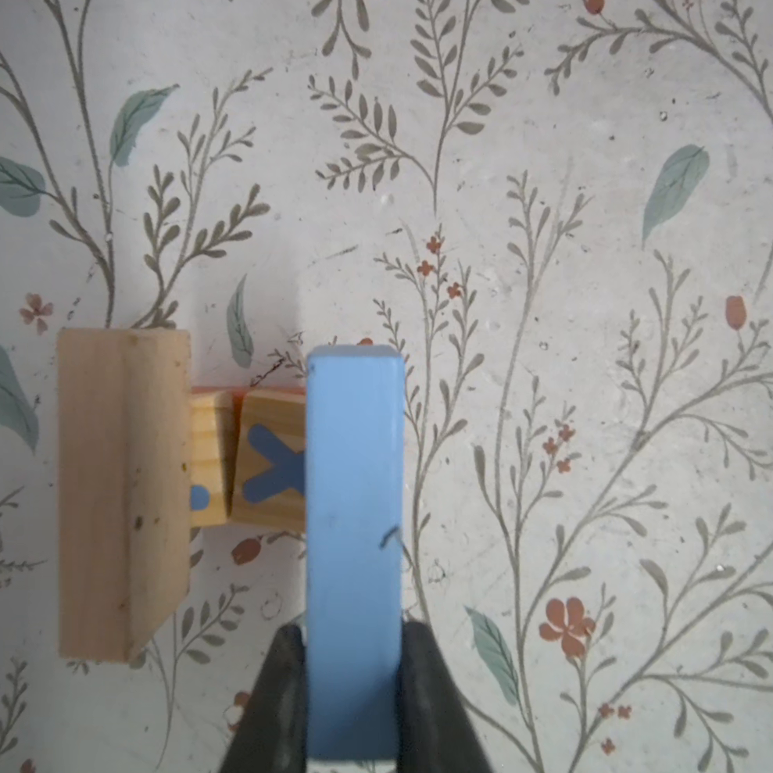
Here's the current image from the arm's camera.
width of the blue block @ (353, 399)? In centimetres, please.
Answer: 1.4 centimetres.
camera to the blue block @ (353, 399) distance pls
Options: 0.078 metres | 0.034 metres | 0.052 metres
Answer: 0.078 metres
